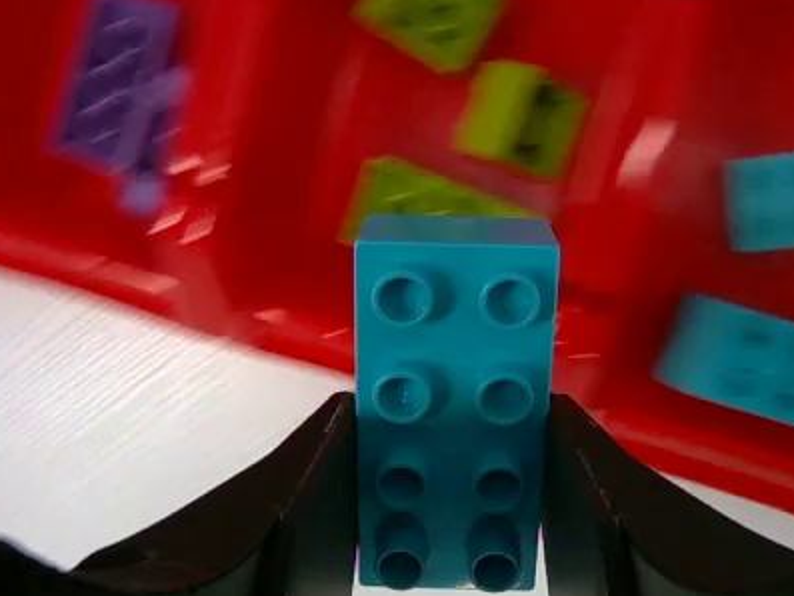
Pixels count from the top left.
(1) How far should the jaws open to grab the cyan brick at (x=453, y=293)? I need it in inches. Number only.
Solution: 1.2
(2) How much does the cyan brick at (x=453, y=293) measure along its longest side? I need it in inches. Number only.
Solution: 2.5
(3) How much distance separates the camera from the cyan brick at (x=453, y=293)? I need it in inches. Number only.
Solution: 4.8
